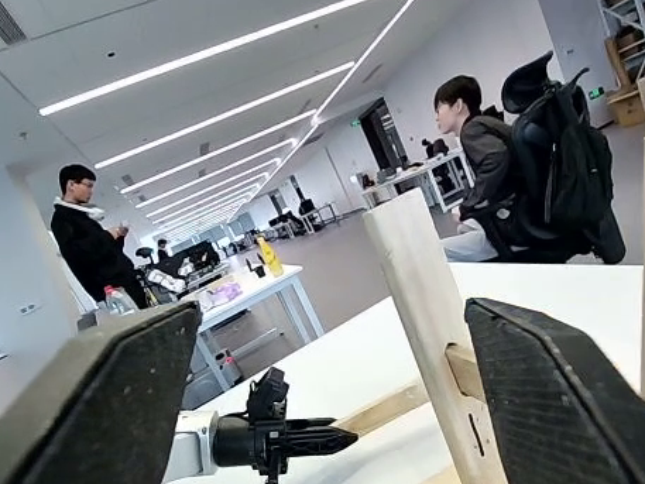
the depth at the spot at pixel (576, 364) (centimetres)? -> 6.3 cm.
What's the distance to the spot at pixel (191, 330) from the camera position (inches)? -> 3.7 in.
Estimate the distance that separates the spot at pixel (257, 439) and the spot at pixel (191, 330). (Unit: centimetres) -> 34.7 cm.
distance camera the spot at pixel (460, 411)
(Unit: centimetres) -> 24.9 cm.
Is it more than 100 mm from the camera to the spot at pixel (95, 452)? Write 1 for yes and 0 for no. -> 0
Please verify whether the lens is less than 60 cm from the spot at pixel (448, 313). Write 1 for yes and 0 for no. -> 1
